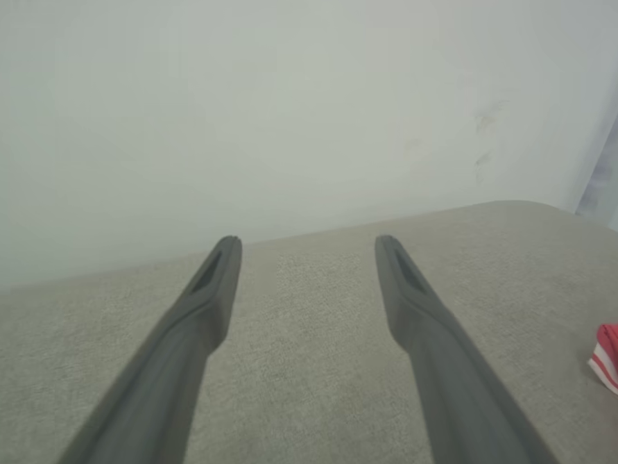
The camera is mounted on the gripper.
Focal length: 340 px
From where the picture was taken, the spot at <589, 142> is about 0.866 m away.
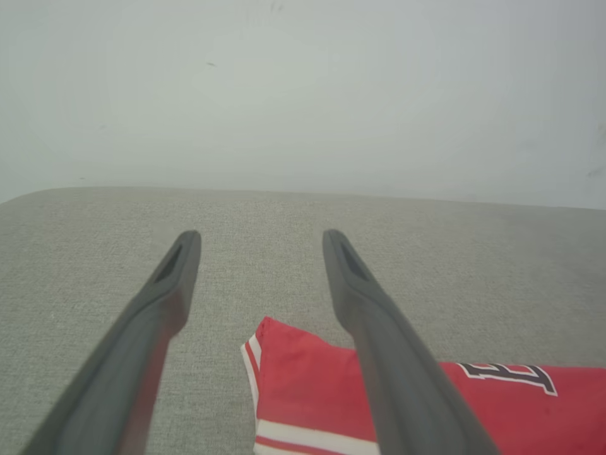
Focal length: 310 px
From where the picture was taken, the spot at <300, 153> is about 0.623 m away.
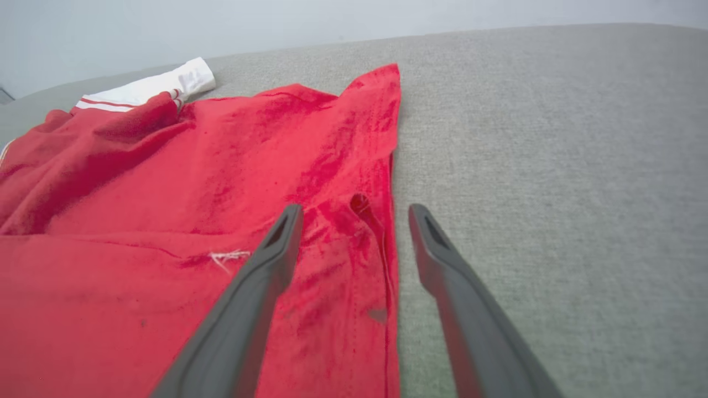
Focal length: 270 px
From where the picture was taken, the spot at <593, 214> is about 0.131 m away.
